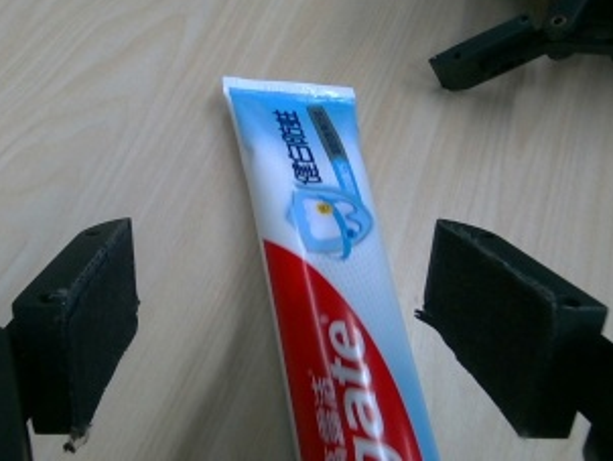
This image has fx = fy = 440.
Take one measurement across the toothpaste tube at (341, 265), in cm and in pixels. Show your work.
Physical span ≈ 3.9 cm
Endpoints: (271, 280), (386, 256)
Span in pixels = sqrt((386 - 271)^2 + (280 - 256)^2) = 117 px
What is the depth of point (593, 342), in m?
0.065
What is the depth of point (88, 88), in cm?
18.7
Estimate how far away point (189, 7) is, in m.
0.218
